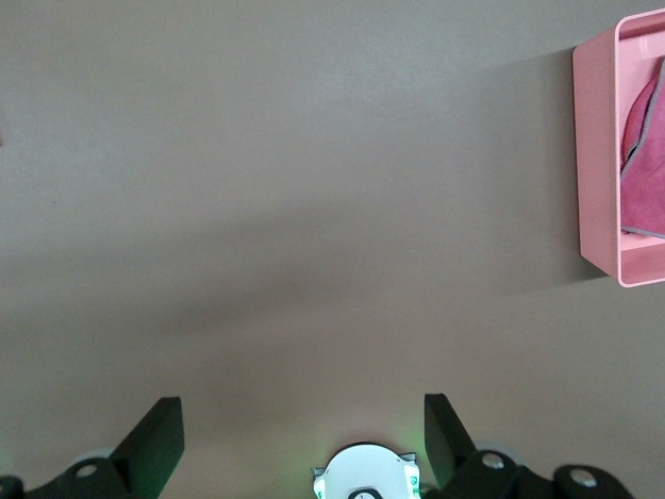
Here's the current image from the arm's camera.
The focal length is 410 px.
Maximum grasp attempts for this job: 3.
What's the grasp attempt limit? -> The limit is 3 grasp attempts.
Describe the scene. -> A pink container with a pink, grey-edged cloth inside sits at the upper right on a plain greyish surface. Two black gripper fingers reach in from the bottom edge, with a rounded white part between them. Most of the surface is empty, with soft shadows across it.
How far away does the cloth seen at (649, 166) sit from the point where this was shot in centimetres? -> 56.5 cm
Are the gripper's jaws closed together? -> No, they're wide apart.
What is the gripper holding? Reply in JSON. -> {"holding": null}
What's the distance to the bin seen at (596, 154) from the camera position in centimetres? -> 52.8 cm
